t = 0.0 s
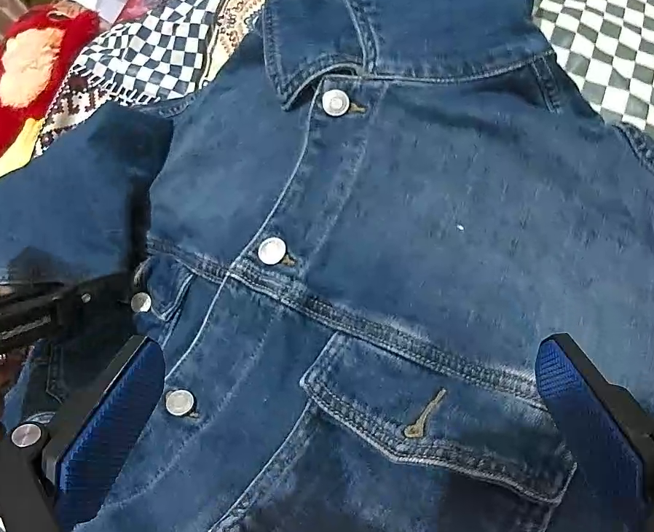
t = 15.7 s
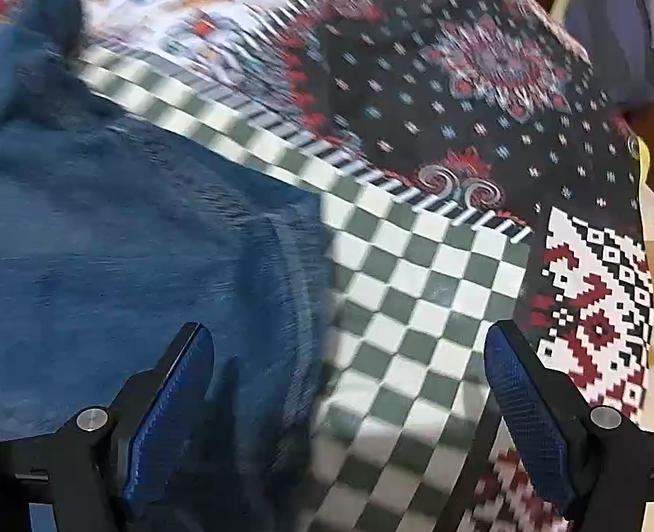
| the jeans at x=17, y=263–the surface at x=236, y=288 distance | 9 centimeters |
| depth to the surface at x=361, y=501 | 15 centimeters |
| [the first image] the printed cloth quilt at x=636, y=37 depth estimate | 22 centimeters |
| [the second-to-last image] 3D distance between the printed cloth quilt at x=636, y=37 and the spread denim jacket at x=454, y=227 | 19 centimeters |
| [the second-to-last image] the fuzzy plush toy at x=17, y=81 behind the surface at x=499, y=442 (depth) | 35 centimeters |
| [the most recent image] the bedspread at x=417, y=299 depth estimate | 19 centimeters |
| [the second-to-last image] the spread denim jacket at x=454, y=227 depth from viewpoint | 23 centimeters |
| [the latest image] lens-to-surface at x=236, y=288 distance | 16 centimeters |
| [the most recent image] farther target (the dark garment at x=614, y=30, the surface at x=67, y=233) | the dark garment at x=614, y=30 |
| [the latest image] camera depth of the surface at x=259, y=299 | 15 centimeters |
